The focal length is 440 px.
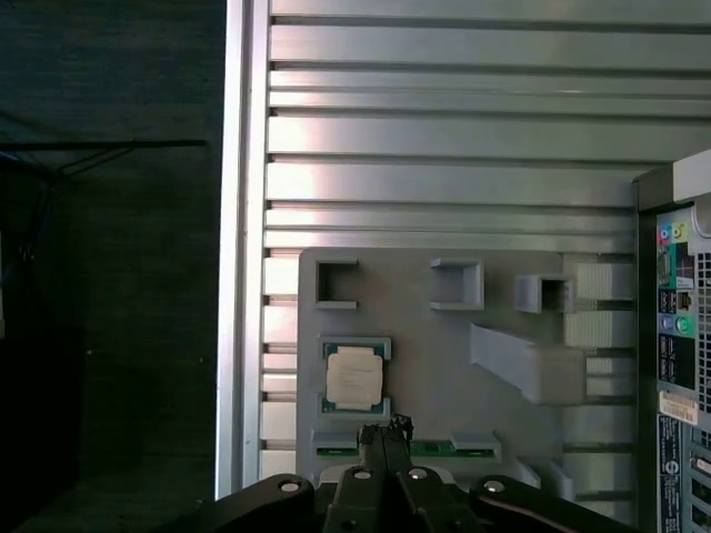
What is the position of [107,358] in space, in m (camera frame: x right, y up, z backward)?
(-0.675, -0.234, -1.193)

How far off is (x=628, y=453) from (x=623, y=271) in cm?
15.2

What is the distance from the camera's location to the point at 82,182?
121.6 cm

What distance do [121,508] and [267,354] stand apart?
114.1 centimetres

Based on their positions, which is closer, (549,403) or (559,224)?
(549,403)

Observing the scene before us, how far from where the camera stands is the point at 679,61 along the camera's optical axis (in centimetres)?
37.1

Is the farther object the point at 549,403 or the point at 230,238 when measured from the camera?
the point at 230,238

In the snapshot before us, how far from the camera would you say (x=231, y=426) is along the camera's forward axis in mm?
361

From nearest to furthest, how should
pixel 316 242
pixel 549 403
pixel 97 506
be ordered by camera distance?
1. pixel 549 403
2. pixel 316 242
3. pixel 97 506

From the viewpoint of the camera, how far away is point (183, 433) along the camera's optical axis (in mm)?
1182

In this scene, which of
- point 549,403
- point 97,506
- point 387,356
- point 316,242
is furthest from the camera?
point 97,506

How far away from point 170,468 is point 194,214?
691 millimetres

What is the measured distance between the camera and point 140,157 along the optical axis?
1.217 m

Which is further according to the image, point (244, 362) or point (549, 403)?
point (244, 362)

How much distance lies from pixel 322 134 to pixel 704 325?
318 mm

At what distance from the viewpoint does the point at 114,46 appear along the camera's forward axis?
1.235 m

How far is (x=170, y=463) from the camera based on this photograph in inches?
46.45

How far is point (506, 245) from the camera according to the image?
368 millimetres

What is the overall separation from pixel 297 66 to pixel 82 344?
114.1 cm

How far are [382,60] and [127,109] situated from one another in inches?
44.00

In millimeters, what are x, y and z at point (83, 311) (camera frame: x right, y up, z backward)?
(-743, -107, -1200)

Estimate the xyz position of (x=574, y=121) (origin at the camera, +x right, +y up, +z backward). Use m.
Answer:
(0.187, 0.128, -0.371)

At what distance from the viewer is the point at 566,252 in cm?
36.8
